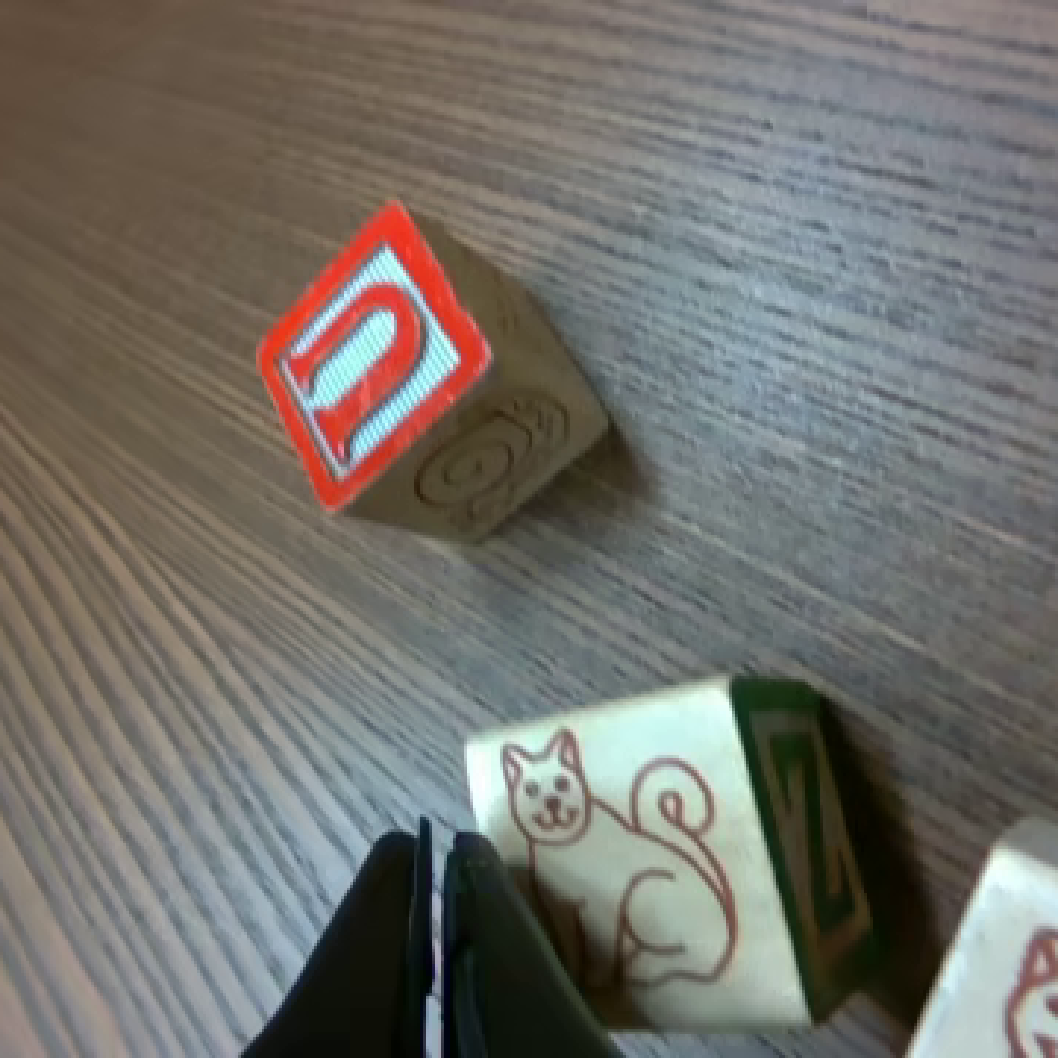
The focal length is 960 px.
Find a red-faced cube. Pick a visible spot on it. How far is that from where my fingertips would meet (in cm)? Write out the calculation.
Where the fingertips would meet: pixel (432, 876), depth ≈ 9.5 cm
Red-faced cube: pixel (439, 409), depth ≈ 11.1 cm
Ahead = object depth - fingertip depth = 11.1 - 9.5 = 1.6 cm
Right of the fingertips ≈ 0.1 cm
Down from the fingertips ≈ -4.8 cm
Total distance = sqrt(ahead^2 + right^2 + down^2) = sqrt(1.6^2 + 0.1^2 + (-4.8)^2) = 5.1 cm
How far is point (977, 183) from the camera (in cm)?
10.8
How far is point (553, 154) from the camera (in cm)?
14.4
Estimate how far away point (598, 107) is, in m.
0.140
